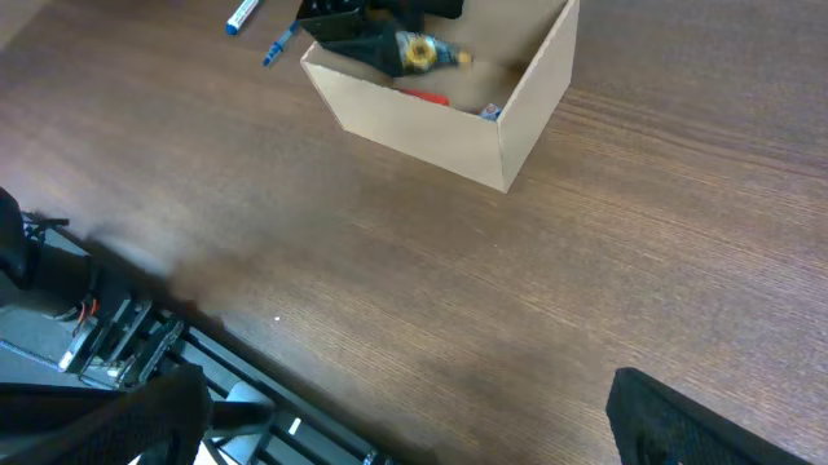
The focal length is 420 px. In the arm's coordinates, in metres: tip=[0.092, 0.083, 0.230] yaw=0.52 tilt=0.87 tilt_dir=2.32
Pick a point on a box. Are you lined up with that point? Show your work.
Box: pixel (515, 32)
Spot straight below the gripper: (492, 405)
Offset right in the image ≈ 0.045 m
Offset up in the image ≈ 0.319 m
Image right, in the arm's axes = (cos(yaw), sin(yaw)) = (cos(0.52), sin(0.52)) = (0.868, 0.497)
Image up, in the arm's axes = (-sin(yaw), cos(yaw)) = (-0.497, 0.868)
Move = offset right · image right + offset up · image up = 0.045 · (0.868, 0.497) + 0.319 · (-0.497, 0.868) = (-0.119, 0.299) m
New position = tip + move = (0.092, 0.083) + (-0.119, 0.299) = (-0.027, 0.382) m
Length of the move = √((-0.119)² + 0.299²) = 0.322 m
Lined up (within 0.02 m)? 0.322 ≥ 0.02, so no
